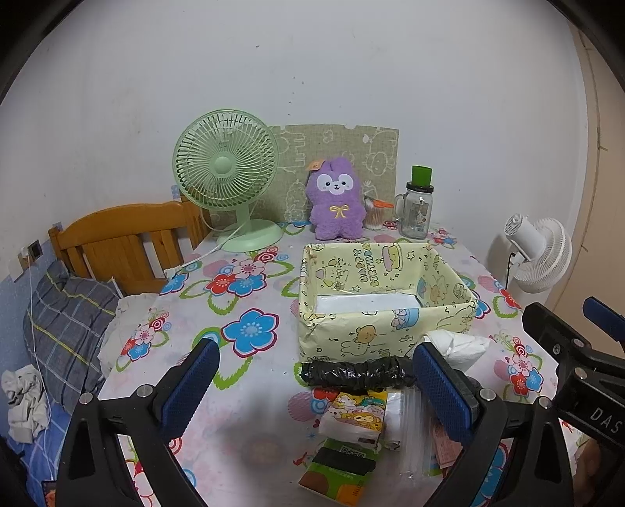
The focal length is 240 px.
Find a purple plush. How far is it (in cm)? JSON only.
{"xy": [336, 203], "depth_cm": 55.7}
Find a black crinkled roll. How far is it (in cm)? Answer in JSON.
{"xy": [356, 373], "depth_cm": 21.8}
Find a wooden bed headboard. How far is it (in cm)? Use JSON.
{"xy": [125, 238], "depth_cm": 66.7}
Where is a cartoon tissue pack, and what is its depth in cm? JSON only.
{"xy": [356, 417], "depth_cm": 17.4}
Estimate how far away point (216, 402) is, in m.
0.23
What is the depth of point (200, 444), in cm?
18.3
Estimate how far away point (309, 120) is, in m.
0.55
